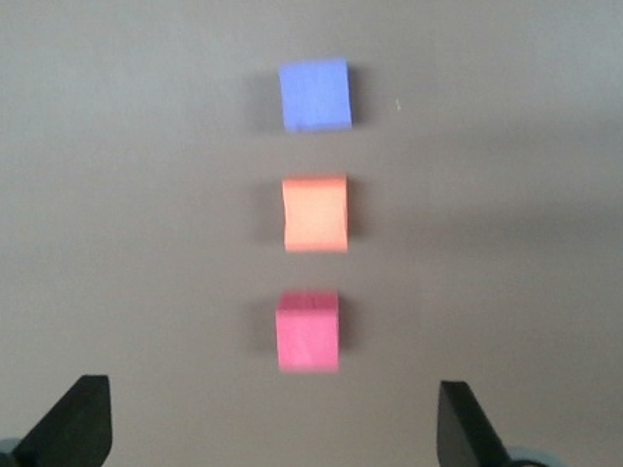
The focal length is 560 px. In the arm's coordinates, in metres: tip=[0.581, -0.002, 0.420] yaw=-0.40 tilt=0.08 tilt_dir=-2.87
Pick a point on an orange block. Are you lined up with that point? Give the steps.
Orange block: pixel (313, 201)
Going straight down, the gripper lands at: (325, 213)
Error right in the picture ≈ -0.010 m
Error up in the picture ≈ 0.012 m
Picture right, in the arm's axes = (cos(yaw), sin(yaw)) = (cos(-0.40), sin(-0.40)) = (0.921, -0.389)
Picture up, in the arm's axes = (-sin(yaw), cos(yaw)) = (0.389, 0.921)
Move = error right × picture right + error up × picture up = -0.010 × (0.921, -0.389) + 0.012 × (0.389, 0.921) = (-0.005, 0.015) m
Goal = tip + move = (0.581, -0.002) + (-0.005, 0.015) = (0.576, 0.013) m
Length of the move = √((-0.005)² + 0.015²) = 0.016 m
Lined up (within 0.02 m)? 0.016 < 0.02, so yes
